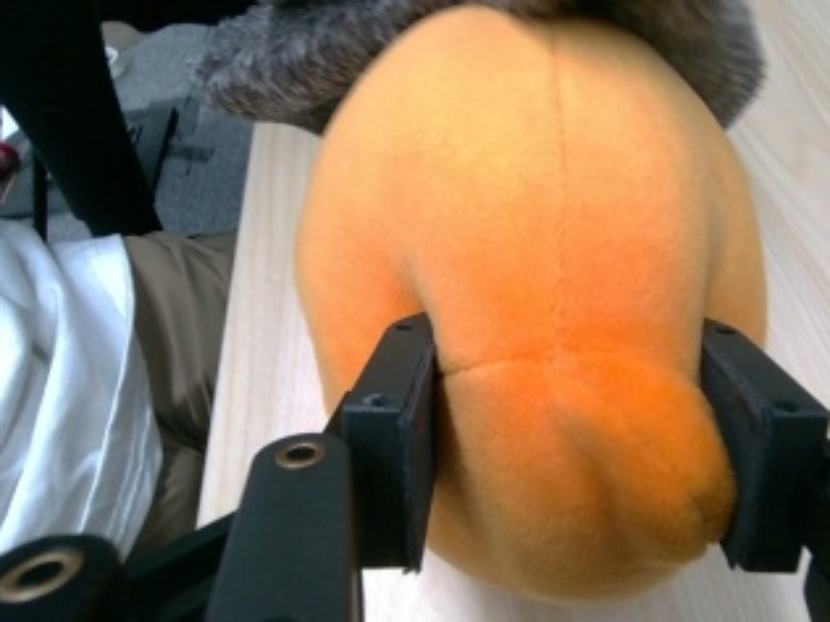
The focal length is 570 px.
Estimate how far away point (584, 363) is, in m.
0.081
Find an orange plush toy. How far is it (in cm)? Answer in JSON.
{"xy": [537, 263], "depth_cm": 8.2}
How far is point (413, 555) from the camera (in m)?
0.076
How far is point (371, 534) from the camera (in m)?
0.074
